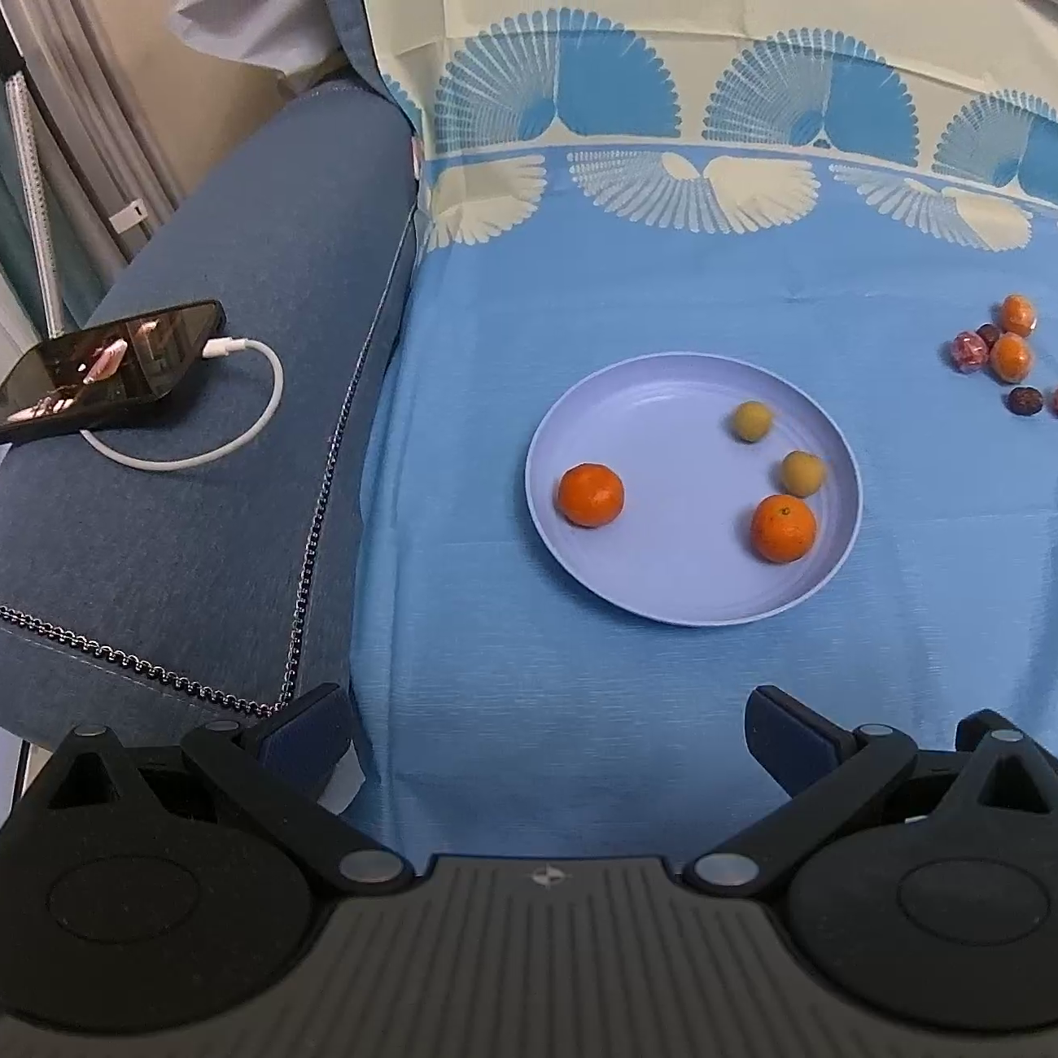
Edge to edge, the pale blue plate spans 20 cm.
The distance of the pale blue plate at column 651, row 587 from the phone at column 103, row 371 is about 32 cm.
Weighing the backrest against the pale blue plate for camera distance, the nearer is the pale blue plate.
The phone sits 24 cm from the camera.
